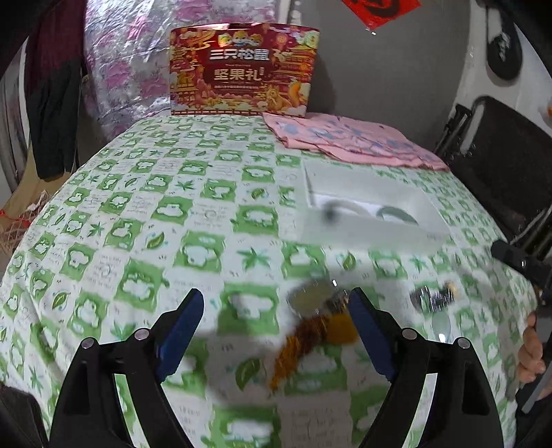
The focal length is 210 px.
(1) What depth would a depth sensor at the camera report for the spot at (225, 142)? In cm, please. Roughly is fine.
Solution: 36 centimetres.
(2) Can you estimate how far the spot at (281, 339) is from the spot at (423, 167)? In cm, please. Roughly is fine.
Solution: 57 centimetres.
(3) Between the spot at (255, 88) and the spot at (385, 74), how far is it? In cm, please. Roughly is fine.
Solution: 53 centimetres.
